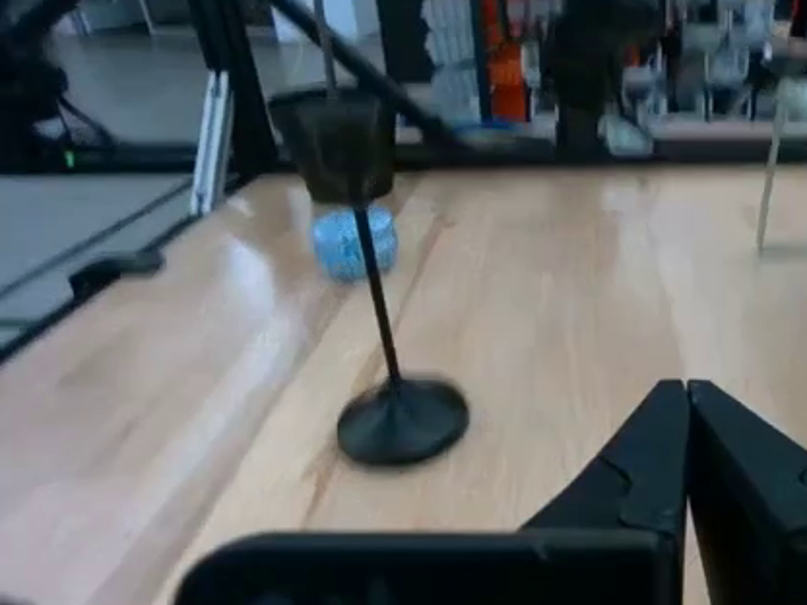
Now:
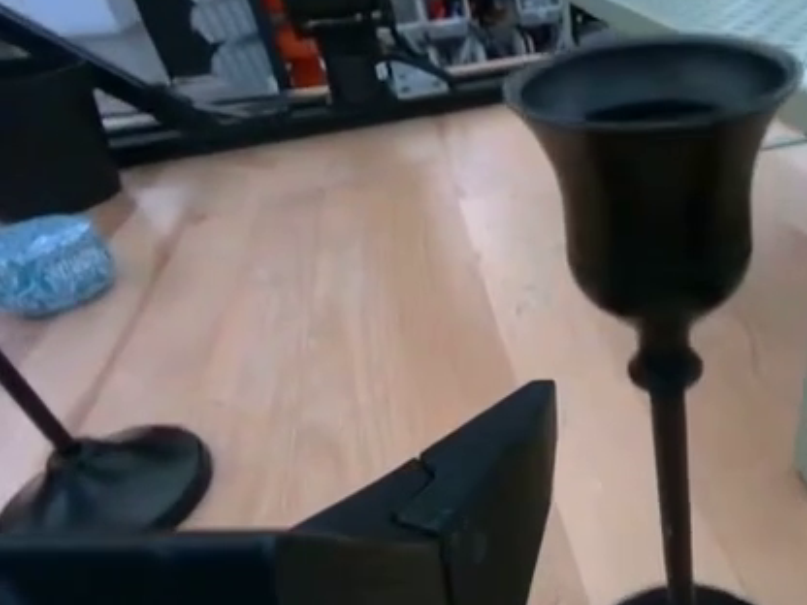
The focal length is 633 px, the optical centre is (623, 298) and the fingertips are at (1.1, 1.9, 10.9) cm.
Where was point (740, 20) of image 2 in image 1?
out of view
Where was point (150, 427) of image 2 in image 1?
[431, 382]
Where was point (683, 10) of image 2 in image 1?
out of view
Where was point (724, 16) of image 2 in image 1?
out of view
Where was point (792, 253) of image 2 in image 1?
out of view
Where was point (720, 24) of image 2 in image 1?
out of view
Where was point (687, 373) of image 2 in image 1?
out of view
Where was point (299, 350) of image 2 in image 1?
[528, 347]
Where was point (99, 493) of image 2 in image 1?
[403, 420]
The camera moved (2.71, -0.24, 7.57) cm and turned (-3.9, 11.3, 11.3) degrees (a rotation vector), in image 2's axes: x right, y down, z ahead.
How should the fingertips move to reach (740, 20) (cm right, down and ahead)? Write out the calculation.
Match in image 1: out of view, so can't triangulate
Depth ~ 23.9 cm
Right of the camera = (x - centre x) * depth / focal length = (740 - 623) * 23.9 / 633 = 4.4 cm
Down from the camera = (y - centre y) * depth / focal length = (20 - 298) * 23.9 / 633 = -10.5 cm
Offset = (right, down, depth) - fingertips = (4.4, -10.5, 23.9) - (1.1, 1.9, 10.9) = (3.3, -12.4, 13.0) cm
Is that point where the fingertips would close? no
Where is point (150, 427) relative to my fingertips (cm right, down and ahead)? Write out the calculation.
Match in image 1: (431, 382)
Lens distortion: small
With the camera's turn undone = (431, 382) rotated by (3.9, -11.3, -11.3) degrees = (306, 395)
Shift in x = 306 - 150 = 156 px
Pixels from centre = 306 - 623 = -317 px
Depth = (focal length * move right - pixels from centre * move ahead) / shift = (633 * 2.71 - (-317) * 7.57) / 156 = (1715.43 - (-2399.69)) / 156 = 4115.12 / 156 = 26.4 cm
Right of the camera ~ -20.0 cm
Down from the camera ~ 5.4 cm
Offset = (right, down, depth) - fingertips = (-20.0, 5.4, 26.4) - (1.1, 1.9, 10.9) = (-21.1, 3.5, 15.5) cm
Is that point where the fingertips would close? no
